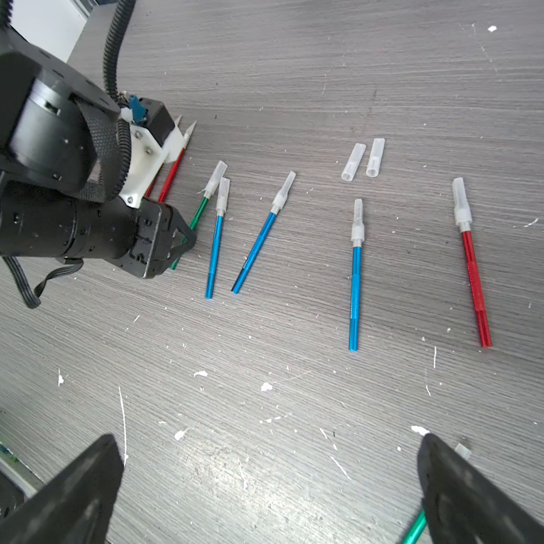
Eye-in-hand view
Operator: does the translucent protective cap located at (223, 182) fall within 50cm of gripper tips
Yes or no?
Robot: yes
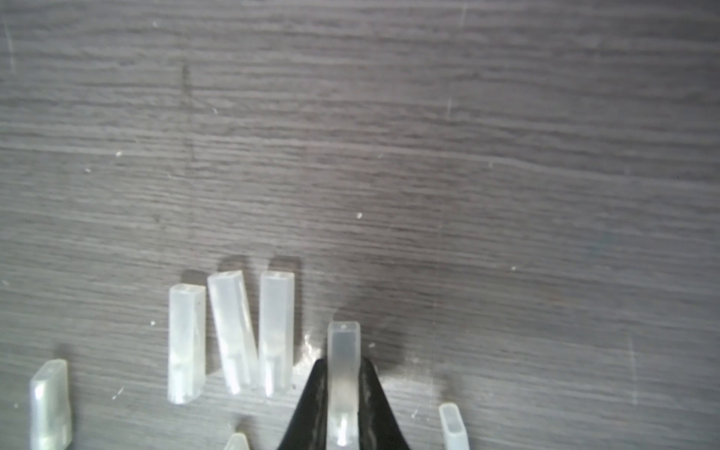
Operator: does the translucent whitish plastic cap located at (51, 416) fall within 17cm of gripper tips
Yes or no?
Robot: yes
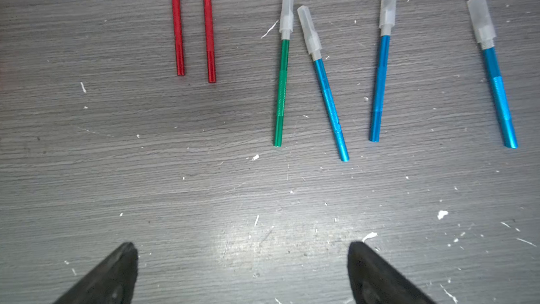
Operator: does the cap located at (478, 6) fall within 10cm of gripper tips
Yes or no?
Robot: no
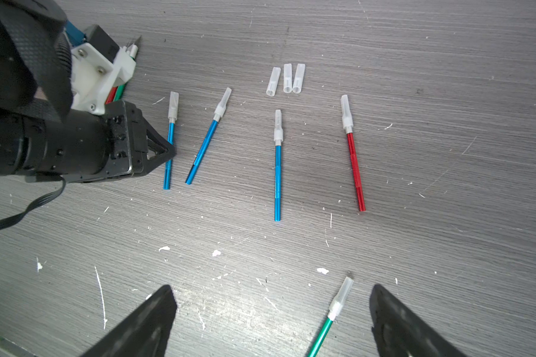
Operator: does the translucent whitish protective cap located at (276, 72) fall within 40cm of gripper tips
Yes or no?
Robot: yes
